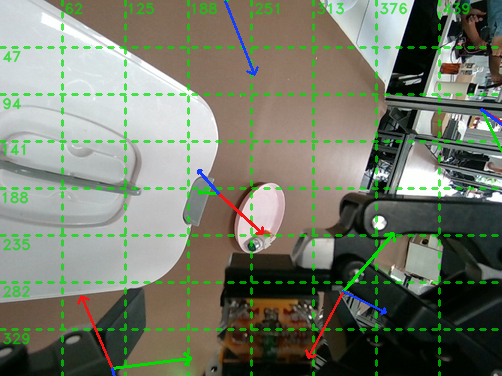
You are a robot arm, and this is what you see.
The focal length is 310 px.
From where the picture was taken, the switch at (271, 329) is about 13.6 cm away.
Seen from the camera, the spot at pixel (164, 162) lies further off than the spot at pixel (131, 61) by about 5.6 cm.
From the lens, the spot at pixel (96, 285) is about 31.2 cm away.
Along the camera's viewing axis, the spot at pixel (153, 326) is 59.6 cm out.
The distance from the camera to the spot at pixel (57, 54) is 23.0 cm.
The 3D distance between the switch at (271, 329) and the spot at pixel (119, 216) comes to 22.7 cm.
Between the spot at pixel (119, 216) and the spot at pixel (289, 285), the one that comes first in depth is the spot at pixel (289, 285).
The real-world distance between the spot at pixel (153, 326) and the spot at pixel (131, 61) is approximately 51.1 cm.
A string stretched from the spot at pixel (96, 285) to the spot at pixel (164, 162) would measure 14.6 cm.
